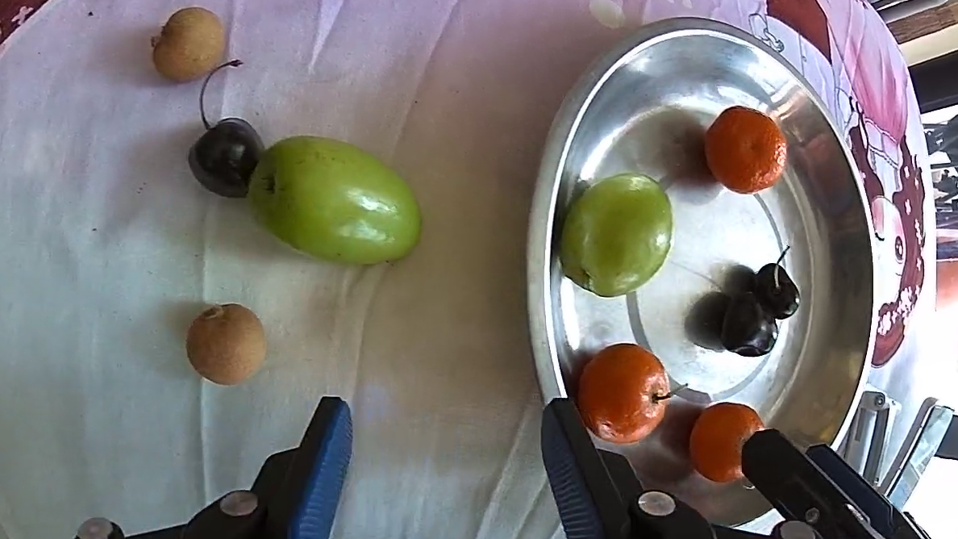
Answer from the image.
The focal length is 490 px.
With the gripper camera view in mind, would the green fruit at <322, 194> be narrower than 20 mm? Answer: no
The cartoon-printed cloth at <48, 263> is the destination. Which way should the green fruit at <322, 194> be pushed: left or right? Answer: left
